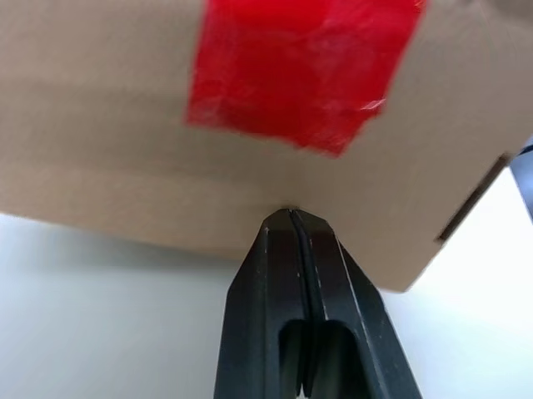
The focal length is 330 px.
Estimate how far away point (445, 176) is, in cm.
8.5
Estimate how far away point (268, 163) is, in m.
0.082
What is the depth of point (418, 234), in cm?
9.9
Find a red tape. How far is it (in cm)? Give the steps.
Pixel: (296, 71)
Opposite edges: (201, 39), (390, 79)
Size in pixels = sqrt((390 - 201)^2 + (79 - 39)^2) = 193 px
Real size: about 4.1 cm
Distance from the camera = focal length * real size / size in pixels = 330 * 4.1 / 193 = 7.0 cm
